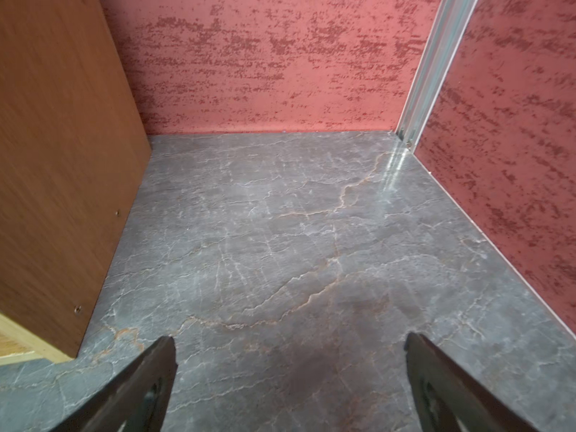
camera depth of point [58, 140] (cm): 16.9
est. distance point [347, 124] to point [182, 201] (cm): 33.0
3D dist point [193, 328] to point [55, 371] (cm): 9.0
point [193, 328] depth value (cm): 19.0
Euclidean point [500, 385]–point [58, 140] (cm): 35.4
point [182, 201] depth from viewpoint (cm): 28.6
